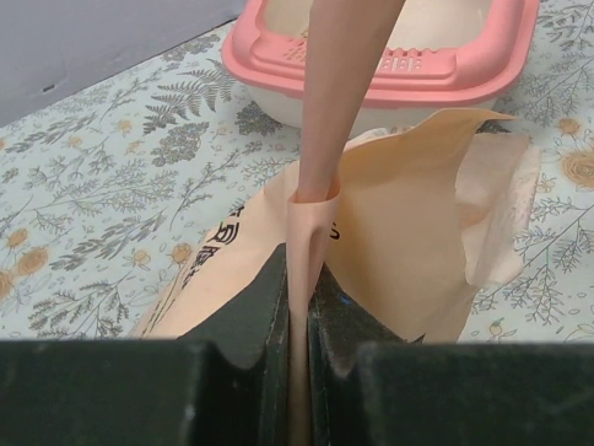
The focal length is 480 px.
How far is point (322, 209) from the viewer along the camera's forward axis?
10.3cm

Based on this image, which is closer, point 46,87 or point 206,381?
point 206,381

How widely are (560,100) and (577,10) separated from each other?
174 mm

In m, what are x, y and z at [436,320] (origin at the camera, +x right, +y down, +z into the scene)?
(0.045, 0.031, 0.156)

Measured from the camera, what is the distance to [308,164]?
0.327ft

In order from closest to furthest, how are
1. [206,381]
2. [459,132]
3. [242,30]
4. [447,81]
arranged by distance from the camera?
[206,381], [459,132], [447,81], [242,30]

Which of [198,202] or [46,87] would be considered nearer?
[198,202]

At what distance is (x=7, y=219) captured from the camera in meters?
0.481

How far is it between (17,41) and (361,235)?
59.3 cm

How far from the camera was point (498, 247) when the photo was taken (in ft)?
0.580

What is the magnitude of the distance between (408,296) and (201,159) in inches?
14.88

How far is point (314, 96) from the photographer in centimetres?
9.2

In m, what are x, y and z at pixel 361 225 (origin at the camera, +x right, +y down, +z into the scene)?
(0.018, 0.001, 0.135)

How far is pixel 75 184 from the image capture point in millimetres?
497

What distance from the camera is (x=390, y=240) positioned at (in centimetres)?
14.0

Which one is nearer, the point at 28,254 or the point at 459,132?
the point at 459,132

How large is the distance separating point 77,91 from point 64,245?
280mm

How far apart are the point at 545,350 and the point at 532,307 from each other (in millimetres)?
349

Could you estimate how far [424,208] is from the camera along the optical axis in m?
0.141

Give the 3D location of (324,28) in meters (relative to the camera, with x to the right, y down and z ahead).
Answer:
(0.005, -0.035, 0.086)

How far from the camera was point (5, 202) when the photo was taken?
0.498 metres

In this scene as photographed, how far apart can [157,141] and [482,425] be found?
0.524m

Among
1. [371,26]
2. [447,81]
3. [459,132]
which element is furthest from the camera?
[447,81]
